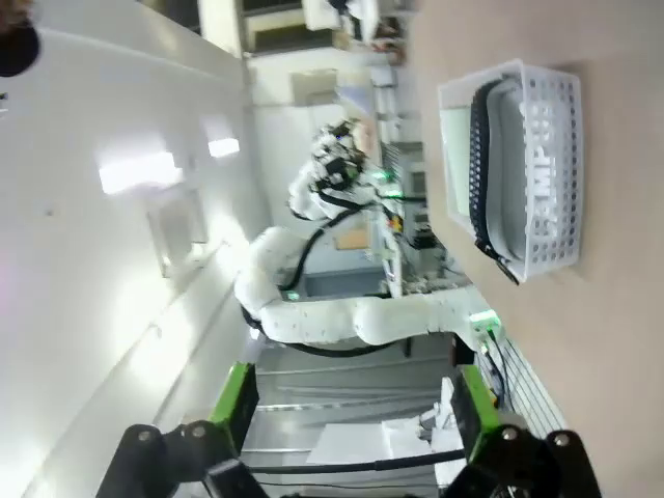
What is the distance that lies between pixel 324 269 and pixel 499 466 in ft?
18.214

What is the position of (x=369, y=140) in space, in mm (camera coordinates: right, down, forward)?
(228, -725, 2233)

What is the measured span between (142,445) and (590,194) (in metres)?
0.393

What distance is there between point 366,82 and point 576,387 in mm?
1959

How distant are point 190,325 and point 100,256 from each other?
48.37 inches

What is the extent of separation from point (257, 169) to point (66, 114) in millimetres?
4031

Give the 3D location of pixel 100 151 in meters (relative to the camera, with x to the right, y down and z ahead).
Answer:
(-1.508, -0.688, 2.043)

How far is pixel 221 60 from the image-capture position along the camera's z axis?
442.0 centimetres

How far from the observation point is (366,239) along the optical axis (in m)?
3.224

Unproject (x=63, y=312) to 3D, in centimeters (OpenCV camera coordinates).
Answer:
(-143.6, 29.2, 163.1)

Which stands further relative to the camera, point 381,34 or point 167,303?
point 381,34

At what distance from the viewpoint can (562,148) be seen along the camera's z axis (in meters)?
0.309

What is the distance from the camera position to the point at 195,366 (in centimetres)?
302.5

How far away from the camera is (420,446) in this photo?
1.115m

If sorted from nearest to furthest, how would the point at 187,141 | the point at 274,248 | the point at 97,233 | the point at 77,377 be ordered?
the point at 274,248, the point at 77,377, the point at 97,233, the point at 187,141

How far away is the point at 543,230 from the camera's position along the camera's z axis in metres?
0.339

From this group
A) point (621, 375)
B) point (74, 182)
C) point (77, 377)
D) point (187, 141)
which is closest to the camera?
point (621, 375)

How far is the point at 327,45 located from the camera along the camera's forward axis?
5.145 meters

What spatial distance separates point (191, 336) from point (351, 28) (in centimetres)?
365.2

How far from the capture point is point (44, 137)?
1522 mm

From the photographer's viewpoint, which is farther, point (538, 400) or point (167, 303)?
point (167, 303)

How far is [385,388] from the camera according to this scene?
377.3cm

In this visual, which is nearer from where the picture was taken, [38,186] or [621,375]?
[621,375]
